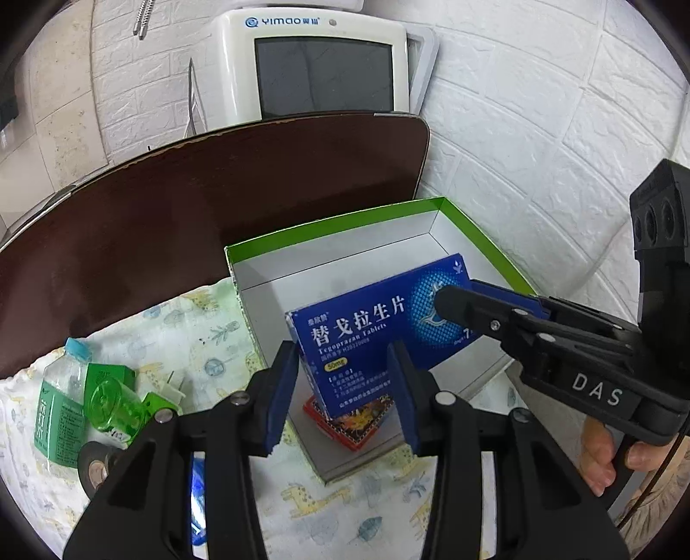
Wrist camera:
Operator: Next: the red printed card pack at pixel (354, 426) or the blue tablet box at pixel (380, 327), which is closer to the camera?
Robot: blue tablet box
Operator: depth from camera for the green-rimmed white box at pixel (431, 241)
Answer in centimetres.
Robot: 36
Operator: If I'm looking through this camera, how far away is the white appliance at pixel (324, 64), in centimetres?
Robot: 19
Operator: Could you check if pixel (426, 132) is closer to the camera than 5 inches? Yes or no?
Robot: no
